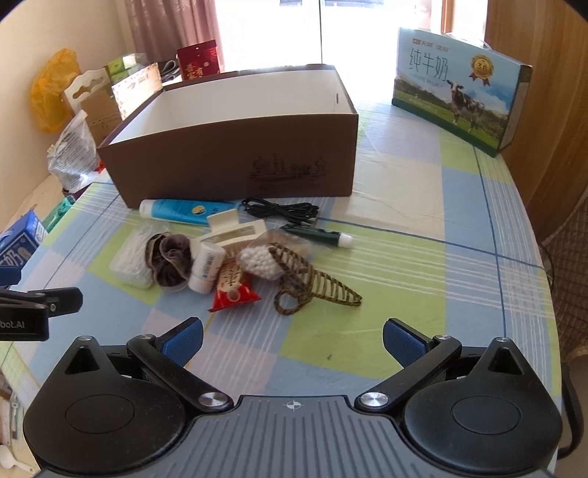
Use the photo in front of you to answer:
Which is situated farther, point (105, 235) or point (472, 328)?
point (105, 235)

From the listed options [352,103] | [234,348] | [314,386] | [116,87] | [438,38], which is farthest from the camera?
[116,87]

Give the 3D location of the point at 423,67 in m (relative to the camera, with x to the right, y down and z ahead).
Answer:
(0.266, -0.385, 0.420)

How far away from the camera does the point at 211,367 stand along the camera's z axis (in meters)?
0.23

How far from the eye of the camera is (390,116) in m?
0.51

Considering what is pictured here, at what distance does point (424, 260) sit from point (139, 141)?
0.37m

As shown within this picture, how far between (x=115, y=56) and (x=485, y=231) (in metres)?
2.33

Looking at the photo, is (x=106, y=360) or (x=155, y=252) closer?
(x=106, y=360)

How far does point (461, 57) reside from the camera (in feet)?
1.10

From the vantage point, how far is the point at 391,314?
0.25m

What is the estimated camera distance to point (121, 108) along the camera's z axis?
0.92m

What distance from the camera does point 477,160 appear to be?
1.324 feet

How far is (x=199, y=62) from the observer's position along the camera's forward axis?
0.54m

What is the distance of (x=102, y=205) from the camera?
40.0 cm

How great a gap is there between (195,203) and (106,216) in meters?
0.18

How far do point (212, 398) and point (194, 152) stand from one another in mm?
305

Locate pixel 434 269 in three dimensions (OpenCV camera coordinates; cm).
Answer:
(15.6, 1.7, 27.7)
